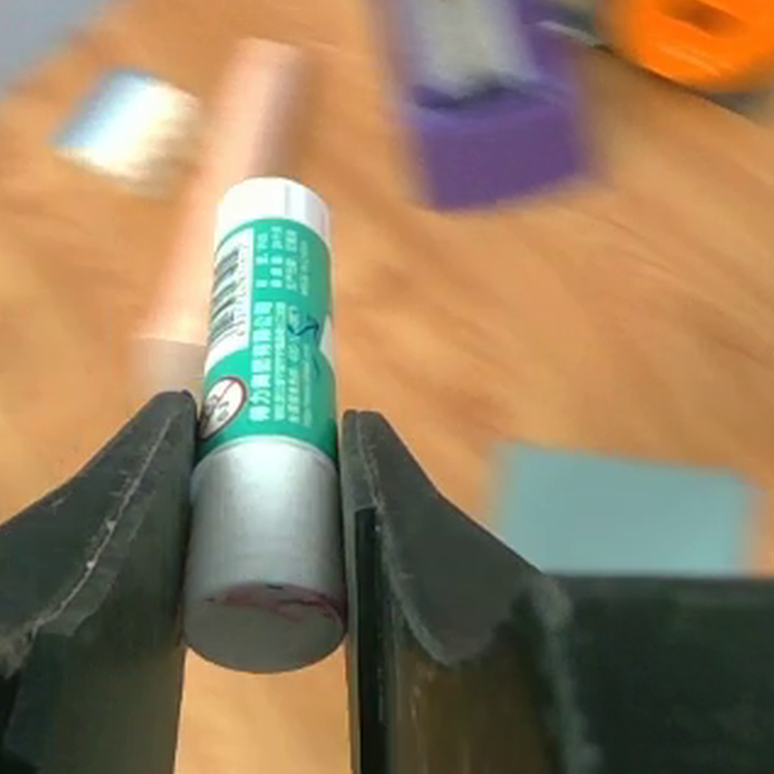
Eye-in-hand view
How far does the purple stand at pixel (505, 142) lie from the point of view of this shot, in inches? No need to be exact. 20in
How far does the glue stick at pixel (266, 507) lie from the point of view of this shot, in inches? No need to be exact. 5in
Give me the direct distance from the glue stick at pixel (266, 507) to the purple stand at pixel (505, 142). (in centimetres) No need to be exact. 41cm
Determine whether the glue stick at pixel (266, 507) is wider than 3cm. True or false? False
